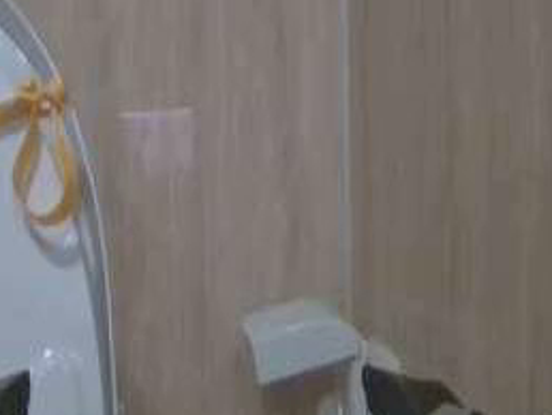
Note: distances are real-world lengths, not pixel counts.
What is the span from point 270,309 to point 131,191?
192 millimetres

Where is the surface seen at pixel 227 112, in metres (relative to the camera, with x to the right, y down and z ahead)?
(-0.060, -0.086, 0.822)

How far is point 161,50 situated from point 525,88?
1.454 ft

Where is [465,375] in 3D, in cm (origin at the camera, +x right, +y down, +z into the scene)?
(15.0, 10.1, 59.2)

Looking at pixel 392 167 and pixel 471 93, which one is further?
pixel 392 167

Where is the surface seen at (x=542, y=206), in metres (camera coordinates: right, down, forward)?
(0.172, -0.001, 0.484)

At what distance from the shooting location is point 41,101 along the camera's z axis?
496 mm

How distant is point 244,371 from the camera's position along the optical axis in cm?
81.6

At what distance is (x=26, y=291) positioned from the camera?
464mm

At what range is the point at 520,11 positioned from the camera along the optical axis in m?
0.50

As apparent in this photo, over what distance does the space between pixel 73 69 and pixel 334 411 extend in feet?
1.36

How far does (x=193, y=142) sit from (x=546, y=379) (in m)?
0.45

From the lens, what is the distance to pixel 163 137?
810 mm

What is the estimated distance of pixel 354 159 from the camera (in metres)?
0.83

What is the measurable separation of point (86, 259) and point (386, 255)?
36.4cm

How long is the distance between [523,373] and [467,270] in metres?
0.09

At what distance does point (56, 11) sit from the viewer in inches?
31.12

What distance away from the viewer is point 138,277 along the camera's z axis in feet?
2.63

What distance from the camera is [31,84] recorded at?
500 mm
